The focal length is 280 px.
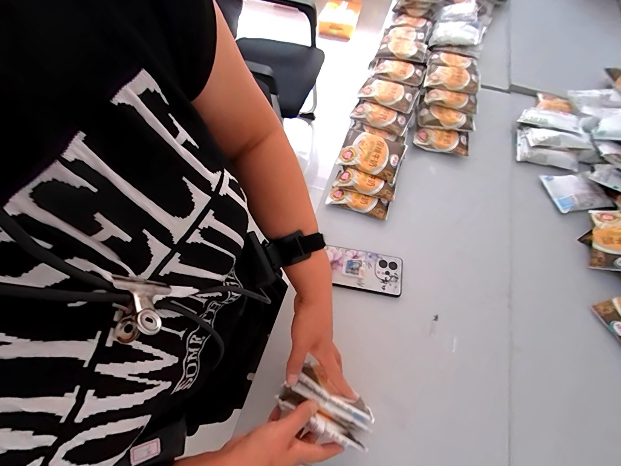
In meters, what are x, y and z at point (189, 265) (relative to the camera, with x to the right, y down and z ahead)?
(-0.087, 0.024, 0.203)

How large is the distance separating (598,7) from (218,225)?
139.0 centimetres

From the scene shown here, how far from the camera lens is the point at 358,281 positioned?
20.65 inches

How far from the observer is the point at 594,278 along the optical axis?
531 mm

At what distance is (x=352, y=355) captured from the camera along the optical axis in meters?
0.47

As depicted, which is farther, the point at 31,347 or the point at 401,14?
the point at 401,14

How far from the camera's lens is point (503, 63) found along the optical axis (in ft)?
2.80

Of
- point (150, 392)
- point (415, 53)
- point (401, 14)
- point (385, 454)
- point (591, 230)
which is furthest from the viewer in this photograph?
point (401, 14)

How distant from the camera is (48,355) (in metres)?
0.14

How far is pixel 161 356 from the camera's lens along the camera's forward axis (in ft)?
0.66

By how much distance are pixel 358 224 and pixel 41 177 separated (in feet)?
1.75

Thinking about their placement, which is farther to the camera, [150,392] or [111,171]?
[150,392]

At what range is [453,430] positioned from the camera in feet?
1.42

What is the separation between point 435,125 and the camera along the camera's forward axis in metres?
0.67

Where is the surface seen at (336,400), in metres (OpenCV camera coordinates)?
(0.033, 0.216, 0.361)

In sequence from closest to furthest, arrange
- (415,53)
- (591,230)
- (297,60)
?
(591,230)
(415,53)
(297,60)

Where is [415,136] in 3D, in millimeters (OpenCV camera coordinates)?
(252, -232, 676)

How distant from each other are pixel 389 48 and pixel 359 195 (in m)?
0.50

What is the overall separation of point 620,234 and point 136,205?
2.492 ft

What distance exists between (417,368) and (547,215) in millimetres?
438

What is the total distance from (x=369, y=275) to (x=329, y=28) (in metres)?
2.52

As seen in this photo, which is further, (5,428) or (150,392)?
(150,392)

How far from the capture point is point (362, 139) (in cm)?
60.9
